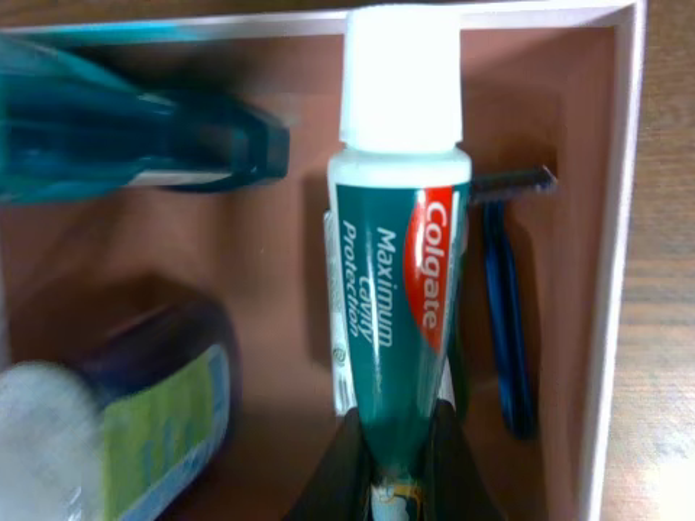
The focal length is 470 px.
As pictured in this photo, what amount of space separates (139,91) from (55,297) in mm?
100

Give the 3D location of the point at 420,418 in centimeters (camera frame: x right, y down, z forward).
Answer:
(1.2, 2.6, 7.7)

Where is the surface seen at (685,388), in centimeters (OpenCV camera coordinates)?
(14.2, 5.4, 18.7)

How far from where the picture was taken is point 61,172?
0.11 meters

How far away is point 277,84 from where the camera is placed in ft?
0.65

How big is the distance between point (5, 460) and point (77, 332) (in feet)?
0.23

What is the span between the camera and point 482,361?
0.673 ft

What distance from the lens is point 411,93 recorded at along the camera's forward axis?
0.07 meters

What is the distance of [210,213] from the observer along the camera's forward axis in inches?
9.01

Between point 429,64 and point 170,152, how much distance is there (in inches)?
3.86

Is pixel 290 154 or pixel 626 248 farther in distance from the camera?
pixel 290 154

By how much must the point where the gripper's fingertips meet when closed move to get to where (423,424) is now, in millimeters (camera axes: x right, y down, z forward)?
(7, -7, -16)

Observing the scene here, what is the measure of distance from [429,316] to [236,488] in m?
0.21

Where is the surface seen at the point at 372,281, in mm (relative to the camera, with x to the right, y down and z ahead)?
(4, 3, 72)

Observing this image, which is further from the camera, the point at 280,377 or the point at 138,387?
the point at 280,377

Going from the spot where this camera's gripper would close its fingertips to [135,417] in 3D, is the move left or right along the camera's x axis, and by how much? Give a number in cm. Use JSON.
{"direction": "left", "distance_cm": 7.7}

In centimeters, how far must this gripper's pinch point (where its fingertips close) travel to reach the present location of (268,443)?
16.2

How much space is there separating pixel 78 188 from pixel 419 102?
0.09 m

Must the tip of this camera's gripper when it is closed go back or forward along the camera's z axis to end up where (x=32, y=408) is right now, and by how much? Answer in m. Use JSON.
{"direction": "forward", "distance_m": 0.050}

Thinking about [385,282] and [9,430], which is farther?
[9,430]

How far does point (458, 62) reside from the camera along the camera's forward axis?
0.07 meters

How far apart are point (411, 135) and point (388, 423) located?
0.05 metres

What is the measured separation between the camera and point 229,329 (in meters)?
0.23

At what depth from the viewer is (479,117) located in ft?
0.63

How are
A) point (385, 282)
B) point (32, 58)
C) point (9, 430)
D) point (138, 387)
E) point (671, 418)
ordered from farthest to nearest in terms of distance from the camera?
point (671, 418) > point (138, 387) > point (9, 430) > point (32, 58) > point (385, 282)

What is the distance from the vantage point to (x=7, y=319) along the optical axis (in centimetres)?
16.9

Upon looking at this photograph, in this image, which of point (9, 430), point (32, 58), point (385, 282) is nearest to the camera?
point (385, 282)
